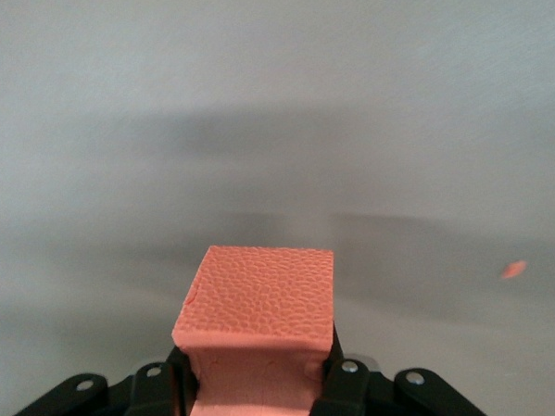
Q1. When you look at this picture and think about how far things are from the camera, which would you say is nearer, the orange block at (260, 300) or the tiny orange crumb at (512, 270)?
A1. the orange block

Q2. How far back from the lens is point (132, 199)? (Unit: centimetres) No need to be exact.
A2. 30 centimetres

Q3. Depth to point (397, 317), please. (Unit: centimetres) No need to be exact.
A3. 27 centimetres

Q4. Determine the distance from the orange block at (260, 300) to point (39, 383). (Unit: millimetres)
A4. 405 millimetres

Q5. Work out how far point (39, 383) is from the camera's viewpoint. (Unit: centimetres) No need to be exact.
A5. 40 centimetres

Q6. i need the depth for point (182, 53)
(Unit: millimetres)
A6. 251 millimetres

